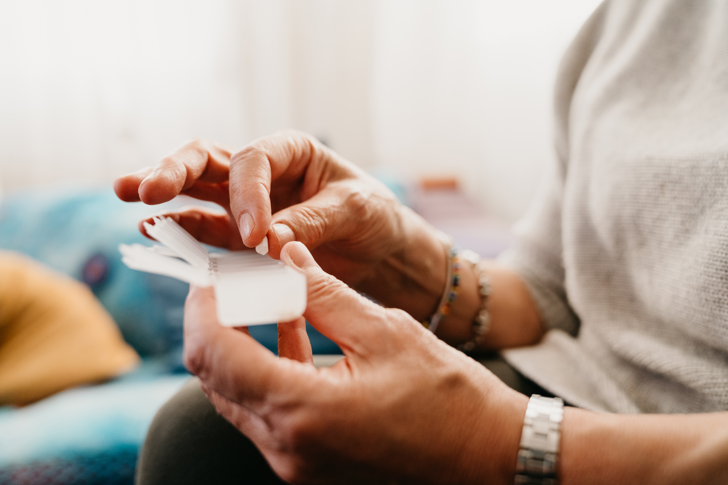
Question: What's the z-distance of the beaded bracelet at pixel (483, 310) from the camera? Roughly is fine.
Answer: approximately 12 inches

